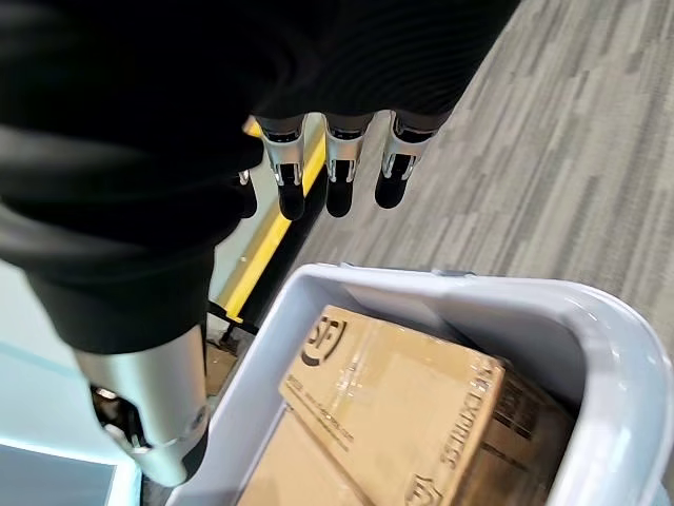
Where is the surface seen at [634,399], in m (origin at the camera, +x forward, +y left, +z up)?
(0.131, -0.124, -0.052)

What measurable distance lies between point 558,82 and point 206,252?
1.16 metres

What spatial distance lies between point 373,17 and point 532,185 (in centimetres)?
90.7

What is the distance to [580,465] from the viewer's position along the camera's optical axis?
0.427 feet

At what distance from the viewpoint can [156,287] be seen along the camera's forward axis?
0.192ft

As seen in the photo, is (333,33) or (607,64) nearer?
(333,33)

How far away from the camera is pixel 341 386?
13.66 inches

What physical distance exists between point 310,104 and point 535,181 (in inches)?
35.44

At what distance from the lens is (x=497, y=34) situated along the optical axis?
0.233 ft

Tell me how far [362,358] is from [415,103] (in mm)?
290

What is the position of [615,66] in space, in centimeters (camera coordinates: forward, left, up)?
(76.2, -68.4, 46.9)

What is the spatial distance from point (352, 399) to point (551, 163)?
783 millimetres

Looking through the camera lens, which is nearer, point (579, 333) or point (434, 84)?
point (434, 84)

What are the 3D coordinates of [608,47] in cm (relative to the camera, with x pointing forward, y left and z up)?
(80.8, -70.8, 54.5)

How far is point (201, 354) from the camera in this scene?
3.02 inches

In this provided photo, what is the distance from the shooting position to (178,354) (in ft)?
0.23

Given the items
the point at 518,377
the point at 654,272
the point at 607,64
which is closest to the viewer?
the point at 518,377

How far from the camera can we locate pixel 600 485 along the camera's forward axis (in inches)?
4.82

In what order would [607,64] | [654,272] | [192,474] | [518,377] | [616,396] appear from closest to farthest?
[192,474] → [616,396] → [518,377] → [654,272] → [607,64]

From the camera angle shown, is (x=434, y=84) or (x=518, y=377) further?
(x=518, y=377)

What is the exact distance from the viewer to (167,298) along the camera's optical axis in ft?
0.20

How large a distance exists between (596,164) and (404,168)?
2.542ft

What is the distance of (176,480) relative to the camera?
91 mm
